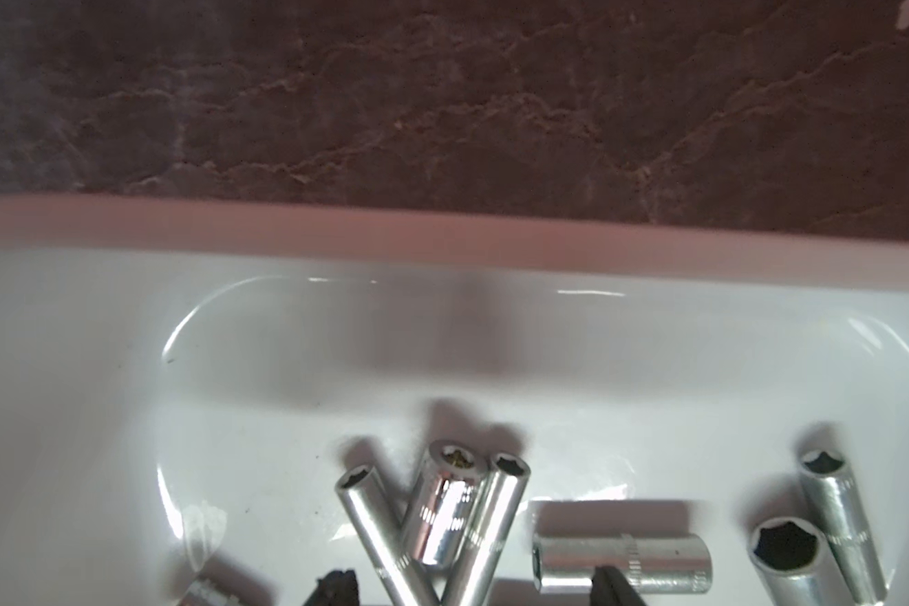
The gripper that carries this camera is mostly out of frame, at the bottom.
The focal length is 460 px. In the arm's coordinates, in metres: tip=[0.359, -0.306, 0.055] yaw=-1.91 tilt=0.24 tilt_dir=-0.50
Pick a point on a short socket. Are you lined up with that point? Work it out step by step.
Short socket: at (451, 471)
Where the gripper would land: (468, 505)
Offset right in the picture ≈ -0.004 m
Offset up in the picture ≈ 0.009 m
Picture right, in the arm's axes = (cos(yaw), sin(yaw)) = (cos(-1.91), sin(-1.91)) = (-0.333, -0.943)
Picture up, in the arm's axes = (-sin(yaw), cos(yaw)) = (0.943, -0.333)
Move = offset right × picture right + offset up × picture up = -0.004 × (-0.333, -0.943) + 0.009 × (0.943, -0.333) = (0.010, 0.001) m
Target = tip + move = (0.359, -0.306) + (0.010, 0.001) = (0.369, -0.305) m
Length of the move = √(0.010² + 0.001²) = 0.010 m
Lined up (within 0.02 m)? 0.010 < 0.02, so yes
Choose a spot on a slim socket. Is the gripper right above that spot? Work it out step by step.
Slim socket: at (360, 488)
Where the gripper would land: (468, 505)
Offset right in the picture ≈ -0.029 m
Offset up in the picture ≈ 0.003 m
Picture right, in the arm's axes = (cos(yaw), sin(yaw)) = (cos(-1.91), sin(-1.91)) = (-0.333, -0.943)
Picture up, in the arm's axes = (-sin(yaw), cos(yaw)) = (0.943, -0.333)
Move = offset right × picture right + offset up × picture up = -0.029 × (-0.333, -0.943) + 0.003 × (0.943, -0.333) = (0.012, 0.026) m
Target = tip + move = (0.359, -0.306) + (0.012, 0.026) = (0.371, -0.280) m
Length of the move = √(0.012² + 0.026²) = 0.029 m
Lined up (within 0.02 m)? 0.029 ≥ 0.02, so no
